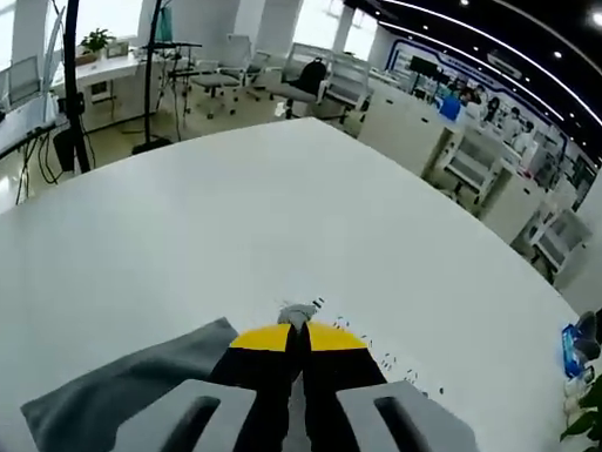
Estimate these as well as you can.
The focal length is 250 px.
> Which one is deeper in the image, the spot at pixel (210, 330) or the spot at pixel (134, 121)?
spot at pixel (134, 121)
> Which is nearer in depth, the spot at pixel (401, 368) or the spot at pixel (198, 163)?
spot at pixel (401, 368)
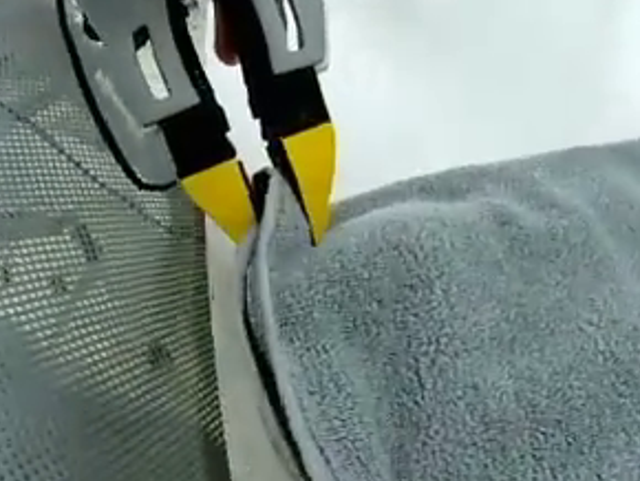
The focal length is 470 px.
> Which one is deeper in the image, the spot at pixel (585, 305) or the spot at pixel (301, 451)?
spot at pixel (585, 305)
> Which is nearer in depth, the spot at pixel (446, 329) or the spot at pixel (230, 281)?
spot at pixel (446, 329)
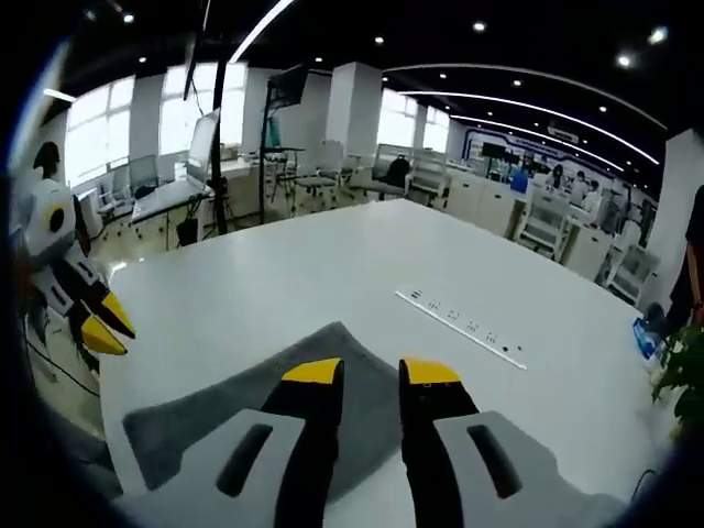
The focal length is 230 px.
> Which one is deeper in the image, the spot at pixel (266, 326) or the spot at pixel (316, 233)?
spot at pixel (316, 233)
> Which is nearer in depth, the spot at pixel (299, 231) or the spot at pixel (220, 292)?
spot at pixel (220, 292)
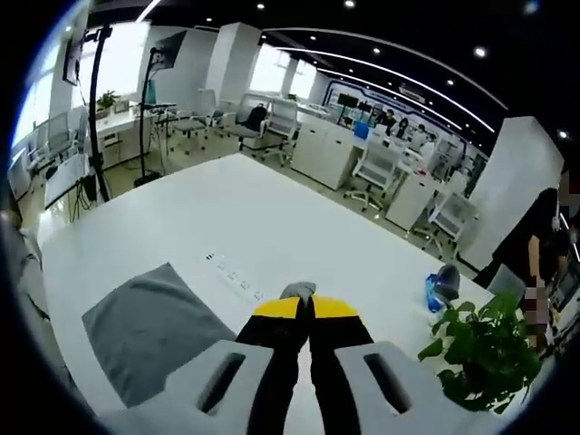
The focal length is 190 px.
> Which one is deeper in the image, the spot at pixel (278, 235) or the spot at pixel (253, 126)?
spot at pixel (253, 126)
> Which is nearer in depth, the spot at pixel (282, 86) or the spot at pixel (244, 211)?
spot at pixel (244, 211)
